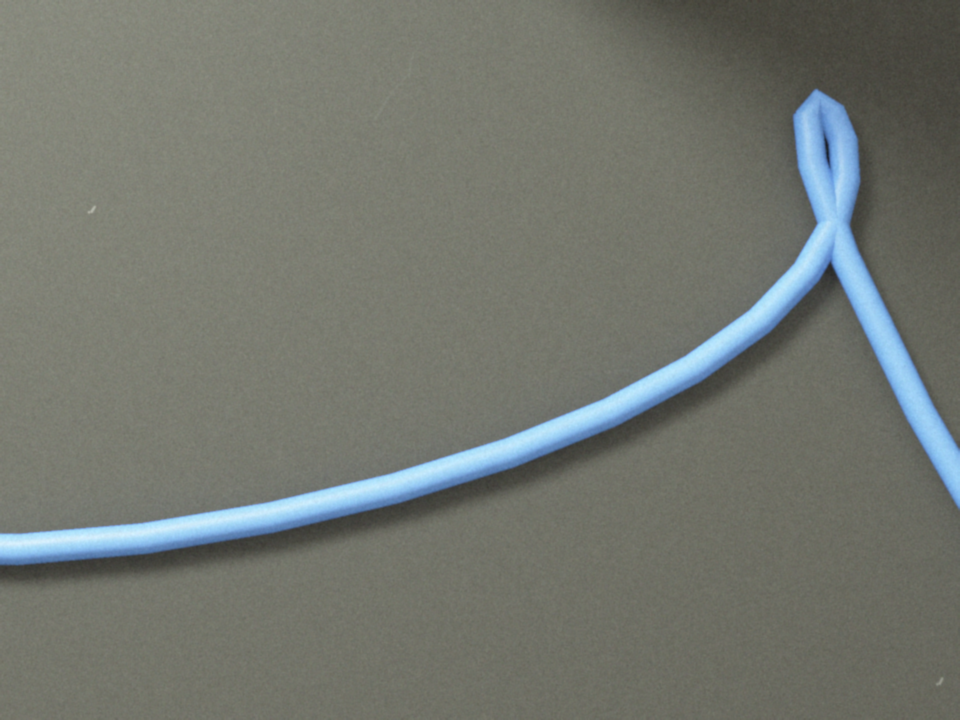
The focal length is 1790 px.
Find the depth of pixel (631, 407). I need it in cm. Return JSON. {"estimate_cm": 32.9}
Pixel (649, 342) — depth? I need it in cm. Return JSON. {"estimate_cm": 33.7}
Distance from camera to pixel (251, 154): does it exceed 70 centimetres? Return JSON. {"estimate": false}
